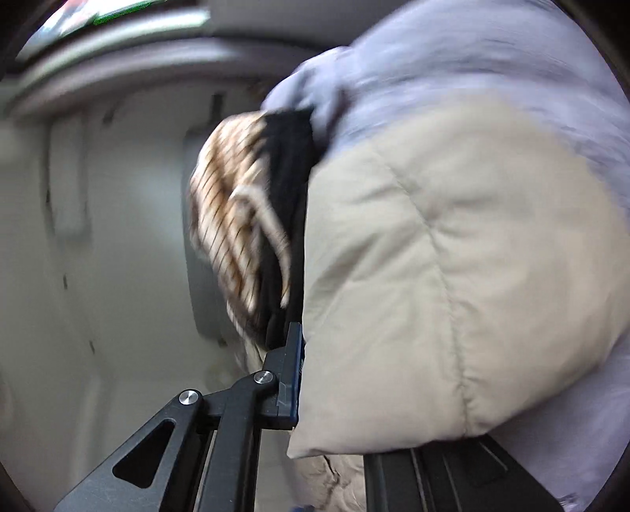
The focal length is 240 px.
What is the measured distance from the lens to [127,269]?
1548 mm

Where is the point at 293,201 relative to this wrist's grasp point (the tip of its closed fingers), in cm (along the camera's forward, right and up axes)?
(23.2, -2.3, 13.7)

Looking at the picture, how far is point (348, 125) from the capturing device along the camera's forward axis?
24.5cm

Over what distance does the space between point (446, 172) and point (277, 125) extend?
37.0 centimetres

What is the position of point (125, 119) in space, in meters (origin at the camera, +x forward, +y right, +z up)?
(1.154, -1.374, 1.117)

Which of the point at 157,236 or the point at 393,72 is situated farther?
the point at 157,236

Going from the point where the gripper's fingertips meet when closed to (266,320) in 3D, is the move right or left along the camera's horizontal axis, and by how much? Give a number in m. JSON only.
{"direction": "left", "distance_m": 0.092}

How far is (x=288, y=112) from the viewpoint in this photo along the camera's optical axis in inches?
13.78

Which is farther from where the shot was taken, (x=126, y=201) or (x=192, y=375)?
(x=192, y=375)

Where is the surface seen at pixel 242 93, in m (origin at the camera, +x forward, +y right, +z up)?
(1.376, -0.482, 1.275)

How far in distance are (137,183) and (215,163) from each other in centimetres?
141.9

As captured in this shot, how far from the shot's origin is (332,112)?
26.3 centimetres

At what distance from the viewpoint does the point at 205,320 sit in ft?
6.196

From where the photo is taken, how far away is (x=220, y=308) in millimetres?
1847

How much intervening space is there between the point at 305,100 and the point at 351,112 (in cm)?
14.2

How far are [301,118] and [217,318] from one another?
6.048 ft

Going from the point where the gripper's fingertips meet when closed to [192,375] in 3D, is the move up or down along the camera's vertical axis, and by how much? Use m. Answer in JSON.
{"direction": "down", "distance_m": 1.066}

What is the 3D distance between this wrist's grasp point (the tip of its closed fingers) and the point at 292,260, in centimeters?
26.6

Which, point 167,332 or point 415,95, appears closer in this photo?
point 415,95

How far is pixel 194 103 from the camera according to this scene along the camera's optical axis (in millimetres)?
1309

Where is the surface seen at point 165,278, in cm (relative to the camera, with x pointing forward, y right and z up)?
(168.0, -114.2, -8.7)

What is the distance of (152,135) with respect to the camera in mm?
1291

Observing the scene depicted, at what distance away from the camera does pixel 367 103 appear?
7.63 inches

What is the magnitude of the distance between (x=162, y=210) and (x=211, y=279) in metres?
0.651

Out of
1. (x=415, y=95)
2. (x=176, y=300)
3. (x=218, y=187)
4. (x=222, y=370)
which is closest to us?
(x=415, y=95)

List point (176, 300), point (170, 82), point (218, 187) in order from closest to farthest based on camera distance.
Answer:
point (218, 187) < point (170, 82) < point (176, 300)

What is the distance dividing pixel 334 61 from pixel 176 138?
1.642 meters
